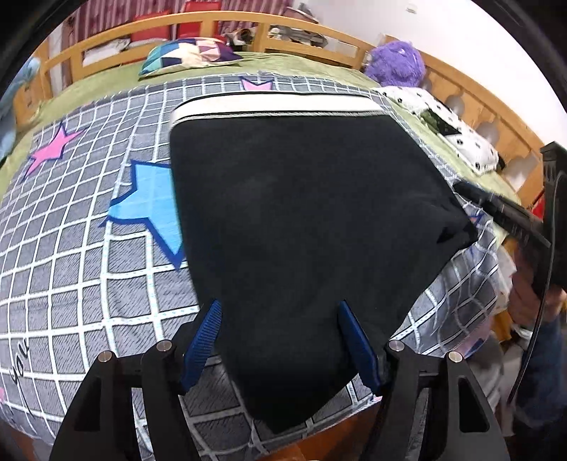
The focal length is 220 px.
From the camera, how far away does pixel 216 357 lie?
0.130 metres

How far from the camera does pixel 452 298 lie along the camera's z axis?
0.212 m

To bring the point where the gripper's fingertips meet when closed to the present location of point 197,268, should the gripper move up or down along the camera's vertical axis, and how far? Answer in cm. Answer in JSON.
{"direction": "up", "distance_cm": 2.0}

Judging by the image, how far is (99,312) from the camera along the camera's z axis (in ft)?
0.402

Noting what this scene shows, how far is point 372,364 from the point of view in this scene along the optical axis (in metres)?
0.066

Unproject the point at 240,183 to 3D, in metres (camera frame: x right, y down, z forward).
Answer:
(-0.029, -0.047, 0.156)

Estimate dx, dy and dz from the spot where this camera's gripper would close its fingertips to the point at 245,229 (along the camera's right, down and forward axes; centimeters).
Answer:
(-2.3, -4.6, 1.2)

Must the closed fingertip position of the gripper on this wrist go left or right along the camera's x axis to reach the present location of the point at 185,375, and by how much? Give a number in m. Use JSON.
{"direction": "left", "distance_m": 0.033}

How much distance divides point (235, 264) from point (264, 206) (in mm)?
47

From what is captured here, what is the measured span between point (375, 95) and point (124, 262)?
738 millimetres

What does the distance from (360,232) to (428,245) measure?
0.073 meters

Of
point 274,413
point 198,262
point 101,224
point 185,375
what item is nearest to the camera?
point 185,375

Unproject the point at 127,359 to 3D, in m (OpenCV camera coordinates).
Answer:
(-0.060, 0.044, 0.062)

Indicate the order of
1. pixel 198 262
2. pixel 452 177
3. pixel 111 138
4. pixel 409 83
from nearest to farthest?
pixel 198 262
pixel 111 138
pixel 452 177
pixel 409 83

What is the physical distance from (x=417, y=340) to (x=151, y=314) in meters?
0.242

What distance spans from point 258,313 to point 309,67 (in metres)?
1.072

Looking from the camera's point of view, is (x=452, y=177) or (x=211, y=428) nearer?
(x=211, y=428)

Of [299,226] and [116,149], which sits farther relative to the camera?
[116,149]

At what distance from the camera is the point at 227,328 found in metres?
0.117

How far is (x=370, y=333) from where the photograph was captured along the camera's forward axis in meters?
0.082

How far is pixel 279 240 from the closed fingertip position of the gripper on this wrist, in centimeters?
4.0

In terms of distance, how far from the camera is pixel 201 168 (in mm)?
155

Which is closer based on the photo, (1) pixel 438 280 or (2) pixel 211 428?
(2) pixel 211 428

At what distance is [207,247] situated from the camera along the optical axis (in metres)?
0.139

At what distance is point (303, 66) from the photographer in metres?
0.732

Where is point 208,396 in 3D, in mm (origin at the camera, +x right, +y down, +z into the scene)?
(-48, 100, 115)

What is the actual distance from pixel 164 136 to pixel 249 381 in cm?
32.3
